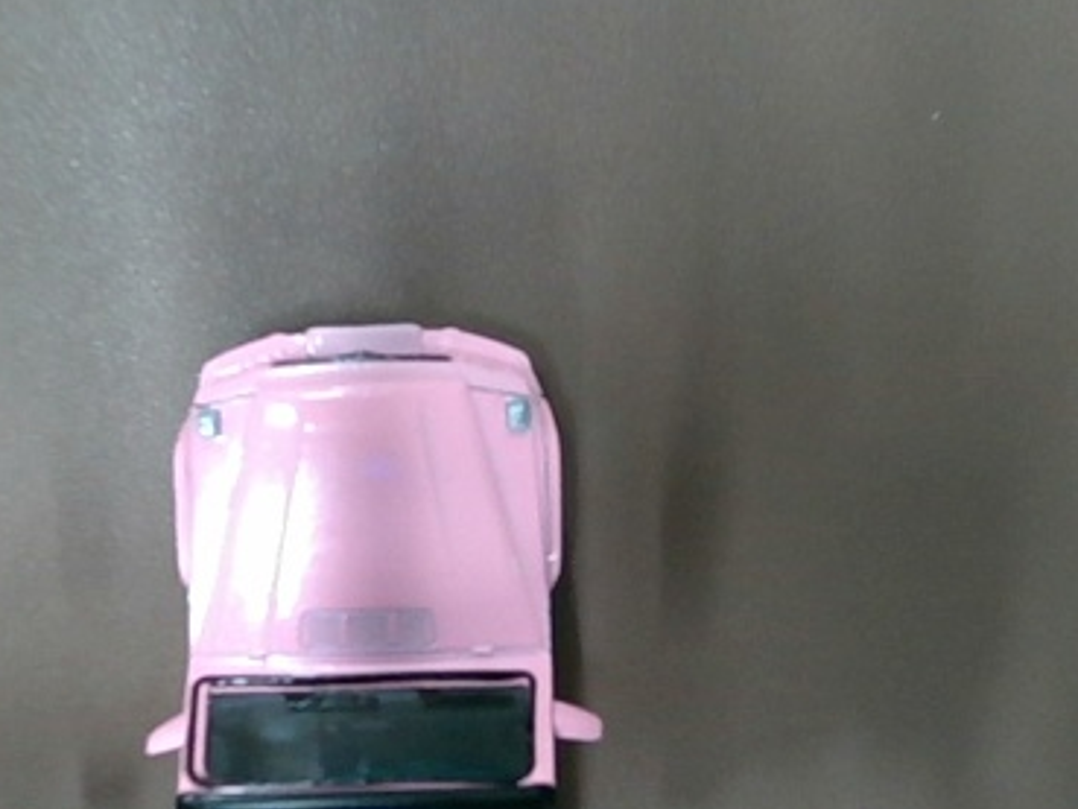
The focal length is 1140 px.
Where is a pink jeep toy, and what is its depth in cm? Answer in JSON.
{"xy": [375, 699], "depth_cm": 13.1}
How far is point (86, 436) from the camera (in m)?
0.162
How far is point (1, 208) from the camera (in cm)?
15.8
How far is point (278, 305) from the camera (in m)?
0.159
